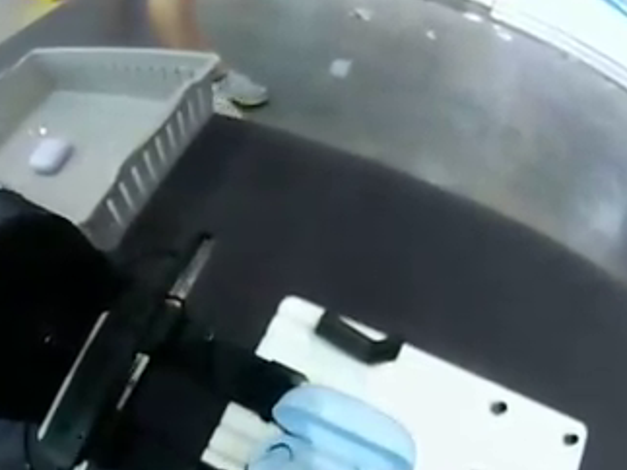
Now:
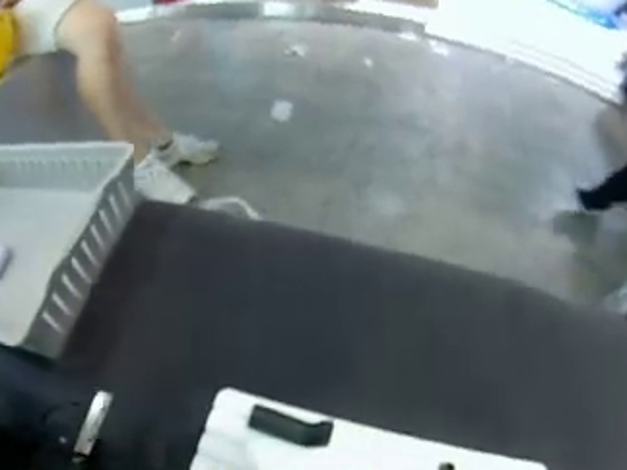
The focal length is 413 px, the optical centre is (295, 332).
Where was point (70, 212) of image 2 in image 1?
[143, 113]
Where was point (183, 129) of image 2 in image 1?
[239, 69]
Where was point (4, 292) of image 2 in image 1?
[62, 183]
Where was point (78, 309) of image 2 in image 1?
[140, 207]
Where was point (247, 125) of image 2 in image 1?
[305, 76]
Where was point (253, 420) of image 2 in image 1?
[320, 327]
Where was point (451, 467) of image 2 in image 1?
[503, 406]
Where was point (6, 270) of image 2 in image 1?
[65, 165]
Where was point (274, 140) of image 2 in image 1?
[331, 95]
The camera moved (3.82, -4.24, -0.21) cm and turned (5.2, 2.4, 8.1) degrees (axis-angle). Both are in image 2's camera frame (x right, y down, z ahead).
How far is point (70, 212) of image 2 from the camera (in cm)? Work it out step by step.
Match in image 1: (143, 113)
Lens distortion: too large to triangulate
Depth: about 43.5 cm
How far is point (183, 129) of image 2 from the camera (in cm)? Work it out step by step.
Match in image 1: (239, 69)
Lens distortion: too large to triangulate
Depth: about 158.9 cm
